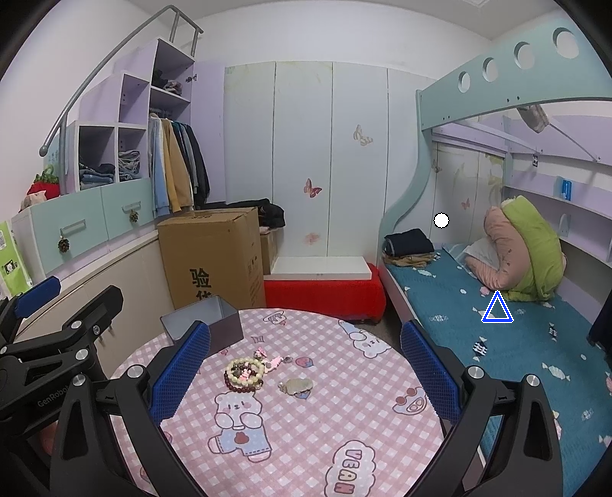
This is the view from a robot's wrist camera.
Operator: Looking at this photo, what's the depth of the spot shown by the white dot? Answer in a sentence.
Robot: That's 1.620 meters.
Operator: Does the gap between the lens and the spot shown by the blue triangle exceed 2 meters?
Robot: No.
